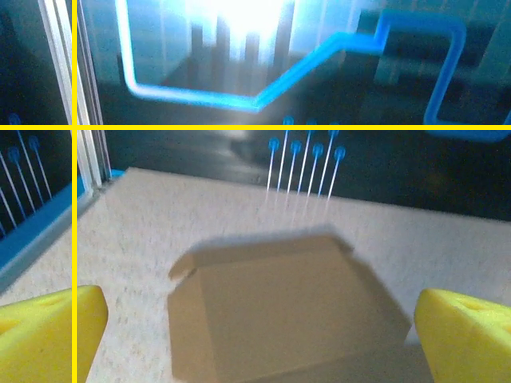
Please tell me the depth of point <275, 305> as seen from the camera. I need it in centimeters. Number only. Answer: 35
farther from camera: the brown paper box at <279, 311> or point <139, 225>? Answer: point <139, 225>
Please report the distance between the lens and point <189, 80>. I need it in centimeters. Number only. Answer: 48
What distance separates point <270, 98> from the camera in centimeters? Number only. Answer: 48
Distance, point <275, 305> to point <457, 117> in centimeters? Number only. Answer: 39
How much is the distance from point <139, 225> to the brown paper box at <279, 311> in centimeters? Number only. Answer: 24
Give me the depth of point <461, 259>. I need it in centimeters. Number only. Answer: 45
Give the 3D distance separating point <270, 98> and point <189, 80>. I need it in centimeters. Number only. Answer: 13
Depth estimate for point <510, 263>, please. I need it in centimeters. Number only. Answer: 45
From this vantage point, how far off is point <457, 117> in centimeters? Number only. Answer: 46
